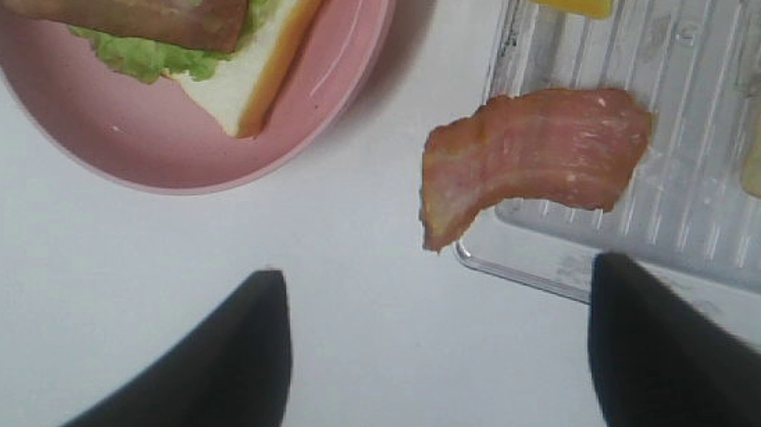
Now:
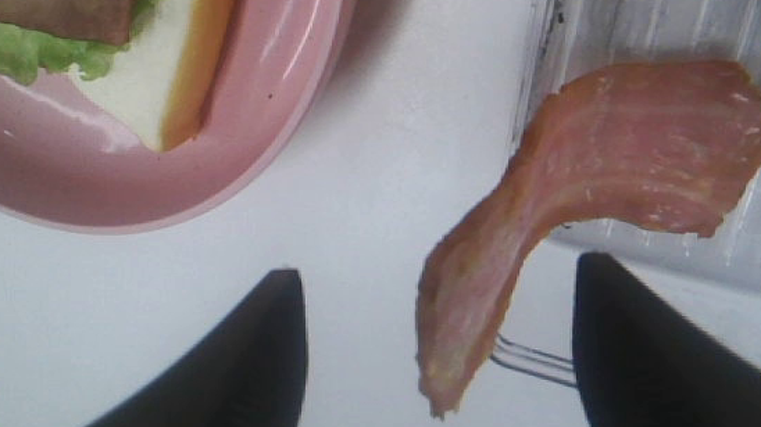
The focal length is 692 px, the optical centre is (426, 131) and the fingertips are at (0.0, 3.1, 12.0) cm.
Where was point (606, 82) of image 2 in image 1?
[543, 99]
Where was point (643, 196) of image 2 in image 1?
[566, 181]
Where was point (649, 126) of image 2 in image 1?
[570, 132]
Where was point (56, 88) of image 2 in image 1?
[168, 89]
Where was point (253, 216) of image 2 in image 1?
[284, 204]
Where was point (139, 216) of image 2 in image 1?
[208, 182]
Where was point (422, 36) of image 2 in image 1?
[425, 72]
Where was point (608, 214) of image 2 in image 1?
[544, 194]
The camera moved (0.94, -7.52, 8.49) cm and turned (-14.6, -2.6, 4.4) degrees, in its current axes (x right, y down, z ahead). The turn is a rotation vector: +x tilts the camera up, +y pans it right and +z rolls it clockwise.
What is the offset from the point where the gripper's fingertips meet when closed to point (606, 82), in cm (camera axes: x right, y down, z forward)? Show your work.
Match in image 1: (543, 99)
Lens distortion: small
Corrected for the turn = (543, 99) rotated by (14.6, 2.6, -4.4) degrees = (572, -96)
Parallax in y = -96 - 82 = -178 px
Pixels from centre = -96 - 131 = -227 px
Depth = (focal length × move down - pixels from centre × move ahead) / parallax = (692 × (-7.52) - (-227) × 8.49) / (-178) = (-5203.84 - (-1927.23)) / (-178) = -3276.61 / (-178) = 18.4 cm
Right of the camera = (x - centre x) × depth / focal length = (606 - 426) × 18.4 / 692 = 4.8 cm
Down from the camera = (y - centre y) × depth / focal length = (82 - 131) × 18.4 / 692 = -1.3 cm
From the fingertips = (right, down, depth) - fingertips = (4.8, -1.3, 18.4) - (0.0, 3.1, 12.0) = (4.8, -4.4, 6.4) cm
If I closed now, would that point be between the fingertips? no
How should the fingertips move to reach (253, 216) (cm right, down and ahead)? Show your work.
Match in image 1: (284, 204)
Lens distortion: small
Corrected for the turn = (284, 204) rotated by (14.6, 2.6, -4.4) degrees = (315, 36)
Parallax in y = 36 - 216 = -180 px
Pixels from centre = 36 - 131 = -95 px
Depth = (focal length × move down - pixels from centre × move ahead) / parallax = (692 × (-7.52) - (-95) × 8.49) / (-180) = (-5203.84 - (-806.55)) / (-180) = -4397.29 / (-180) = 24.4 cm
Right of the camera = (x - centre x) × depth / focal length = (253 - 426) × 24.4 / 692 = -6.1 cm
Down from the camera = (y - centre y) × depth / focal length = (216 - 131) × 24.4 / 692 = 3.0 cm
From the fingertips = (right, down, depth) - fingertips = (-6.1, 3.0, 24.4) - (0.0, 3.1, 12.0) = (-6.1, -0.1, 12.4) cm
If I closed now, would that point be between the fingertips? no
